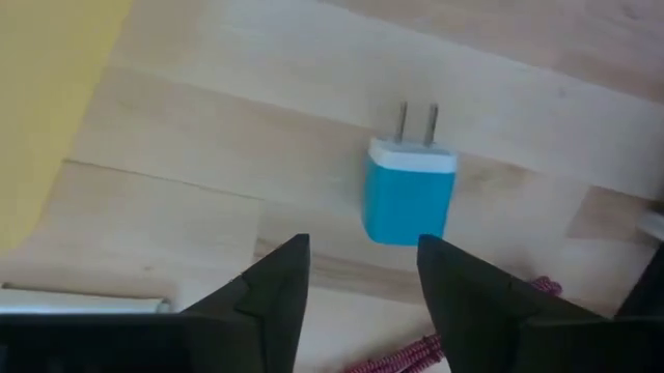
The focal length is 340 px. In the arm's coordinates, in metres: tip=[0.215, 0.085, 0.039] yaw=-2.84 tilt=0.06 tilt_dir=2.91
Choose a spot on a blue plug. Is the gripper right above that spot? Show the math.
Blue plug: at (411, 167)
Going straight down, the gripper lands at: (351, 183)
Offset right in the picture ≈ 0.022 m
Offset up in the picture ≈ 0.016 m
Picture right, in the arm's axes = (cos(yaw), sin(yaw)) = (cos(-2.84), sin(-2.84)) = (-0.955, -0.297)
Picture up, in the arm's axes = (-sin(yaw), cos(yaw)) = (0.297, -0.955)
Move = offset right * picture right + offset up * picture up = 0.022 * (-0.955, -0.297) + 0.016 * (0.297, -0.955) = (-0.016, -0.022) m
New position = tip + move = (0.215, 0.085) + (-0.016, -0.022) = (0.199, 0.063) m
Length of the move = sqrt((-0.016)^2 + (-0.022)^2) = 0.027 m
Lined up (within 0.02 m)? 0.027 >= 0.02, so no
